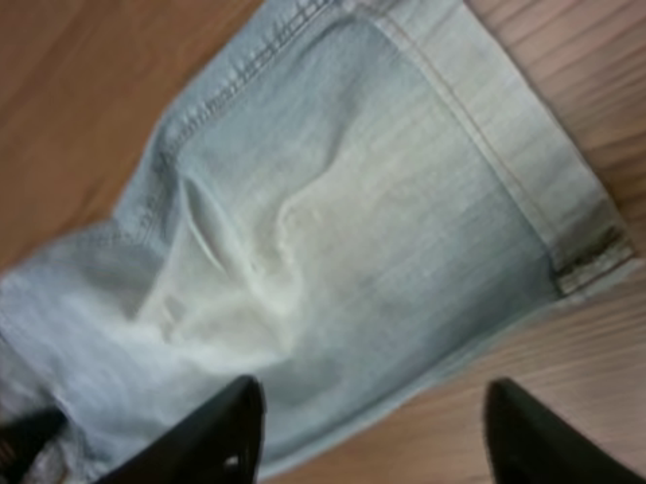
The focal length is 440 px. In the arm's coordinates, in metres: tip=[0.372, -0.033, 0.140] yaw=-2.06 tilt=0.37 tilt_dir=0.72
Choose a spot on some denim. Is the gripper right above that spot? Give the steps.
Denim: at (364, 217)
Going straight down, the gripper lands at: (472, 229)
Gap right in the image: about -0.062 m
Gap up in the image: about 0.000 m
Image right, in the arm's axes = (cos(yaw), sin(yaw)) = (cos(-2.06), sin(-2.06)) = (-0.470, -0.883)
Image up, in the arm's axes = (-sin(yaw), cos(yaw)) = (0.883, -0.470)
Move = gap right * image right + gap up * image up = -0.062 * (-0.470, -0.883) + 0.000 * (0.883, -0.470) = (0.029, 0.055) m
Goal = tip + move = (0.372, -0.033) + (0.029, 0.055) = (0.401, 0.022) m
Length of the move = sqrt(0.029^2 + 0.055^2) = 0.062 m
Lined up (within 0.02 m)? 0.062 >= 0.02, so no
